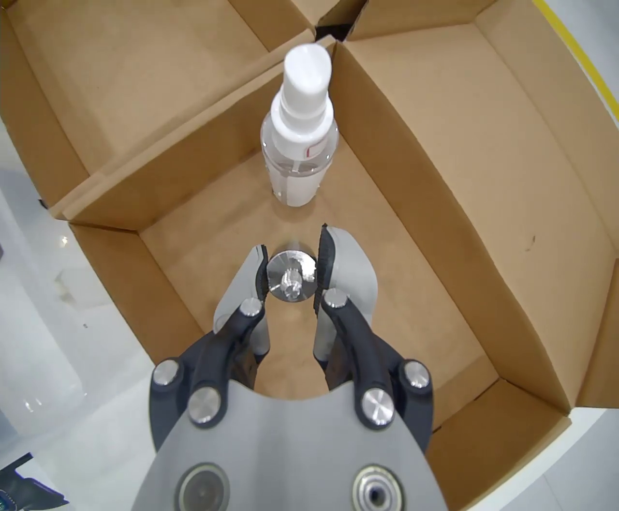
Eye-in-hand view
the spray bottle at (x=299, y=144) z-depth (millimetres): 96
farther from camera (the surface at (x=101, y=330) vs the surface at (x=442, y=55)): surface at (x=101, y=330)
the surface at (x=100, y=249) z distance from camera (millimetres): 152
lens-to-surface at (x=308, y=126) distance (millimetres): 89
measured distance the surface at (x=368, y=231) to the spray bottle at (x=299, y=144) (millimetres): 134
